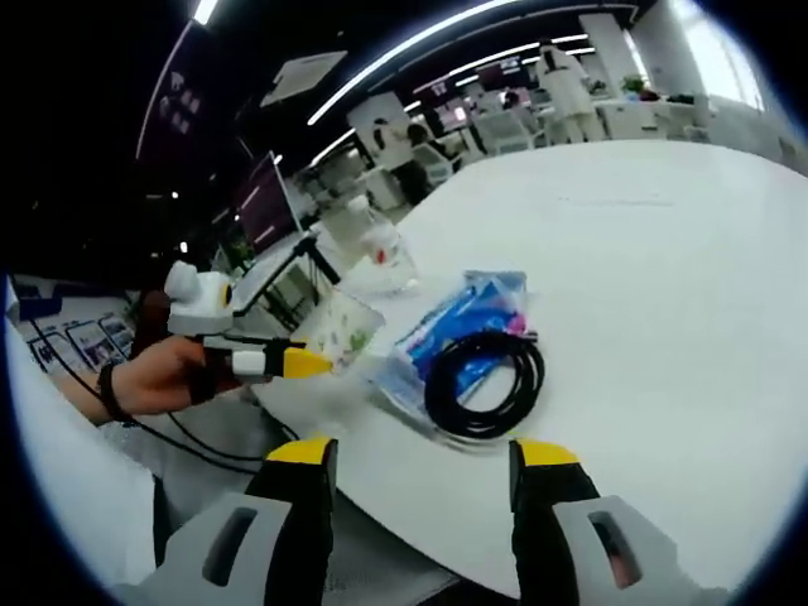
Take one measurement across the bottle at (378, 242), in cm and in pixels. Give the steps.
Physical size ≈ 6.4 cm
Edges: (362, 248), (399, 236)
Size in pixels = √((399 - 362)² + (248 - 236)²) = 39 px
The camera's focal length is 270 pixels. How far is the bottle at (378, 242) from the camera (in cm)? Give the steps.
Depth = focal length × physical size / size in pixels = 270 × 6.4 / 39 = 44.3 cm
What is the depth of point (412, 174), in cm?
312.2
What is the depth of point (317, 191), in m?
4.338
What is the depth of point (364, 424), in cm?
29.0
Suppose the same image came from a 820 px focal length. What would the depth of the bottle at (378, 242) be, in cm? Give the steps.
Depth = focal length × physical size / size in pixels = 820 × 6.4 / 39 = 134.6 cm
